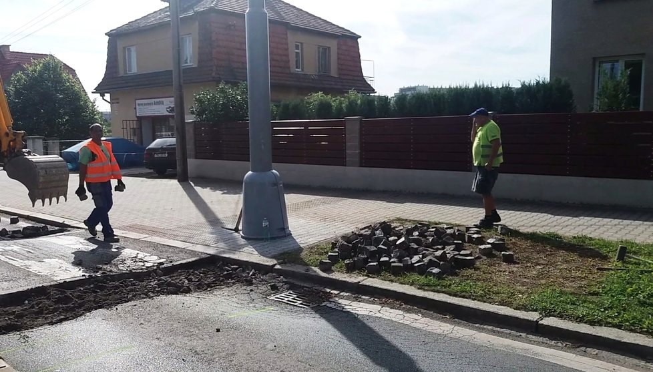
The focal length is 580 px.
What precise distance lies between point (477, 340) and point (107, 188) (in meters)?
6.42

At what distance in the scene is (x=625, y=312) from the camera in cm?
496

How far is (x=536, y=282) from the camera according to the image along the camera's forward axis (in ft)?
19.6

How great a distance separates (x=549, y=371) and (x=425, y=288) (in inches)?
74.1

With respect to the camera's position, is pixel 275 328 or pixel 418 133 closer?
pixel 275 328

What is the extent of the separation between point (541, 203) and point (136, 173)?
14948 millimetres

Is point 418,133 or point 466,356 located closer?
point 466,356

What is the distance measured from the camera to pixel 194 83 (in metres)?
23.3

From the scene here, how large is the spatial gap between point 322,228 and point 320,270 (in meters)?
2.46

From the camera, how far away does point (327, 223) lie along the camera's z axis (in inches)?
381

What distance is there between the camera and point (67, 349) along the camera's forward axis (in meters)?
4.62

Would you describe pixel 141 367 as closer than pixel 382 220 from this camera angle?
Yes

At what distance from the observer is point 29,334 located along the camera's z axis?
5008 millimetres

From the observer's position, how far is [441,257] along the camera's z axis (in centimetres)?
670

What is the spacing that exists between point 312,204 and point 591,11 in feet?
26.8

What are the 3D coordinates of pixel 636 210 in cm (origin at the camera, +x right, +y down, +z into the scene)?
(511, 41, 959)

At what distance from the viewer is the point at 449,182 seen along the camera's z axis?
12.0 m

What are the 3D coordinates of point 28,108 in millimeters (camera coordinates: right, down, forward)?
(-16573, -4306, 32344)

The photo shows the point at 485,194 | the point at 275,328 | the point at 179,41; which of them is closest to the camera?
the point at 275,328

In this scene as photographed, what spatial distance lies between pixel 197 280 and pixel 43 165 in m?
3.18

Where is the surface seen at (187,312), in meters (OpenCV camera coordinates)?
(-1.33, 1.22, 5.59)

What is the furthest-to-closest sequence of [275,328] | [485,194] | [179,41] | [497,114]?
[179,41] → [497,114] → [485,194] → [275,328]

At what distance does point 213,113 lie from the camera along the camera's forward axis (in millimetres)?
17188
